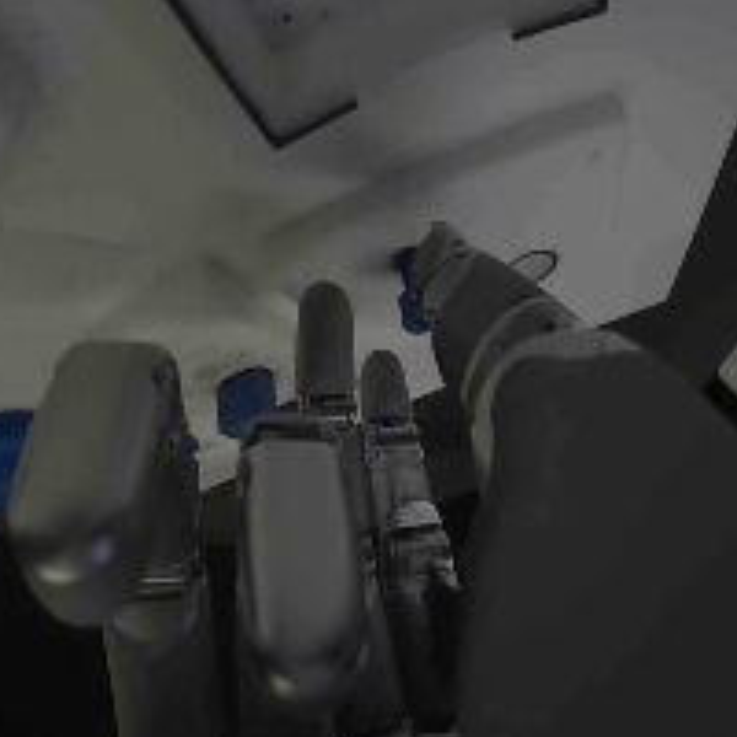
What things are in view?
Robot fingers, a dark robot arm or hand part, blue objects, a pale surface, a dark-edged panel
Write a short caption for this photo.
Metallic robot fingers reach over a dimly lit pale surface with a few blue objects on it.
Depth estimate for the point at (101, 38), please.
8.3 centimetres.
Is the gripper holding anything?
Unclear; blue objects are near the fingers, but no firm grip is visible
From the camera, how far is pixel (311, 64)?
8.4 centimetres.
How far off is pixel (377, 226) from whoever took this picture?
14.4 centimetres.
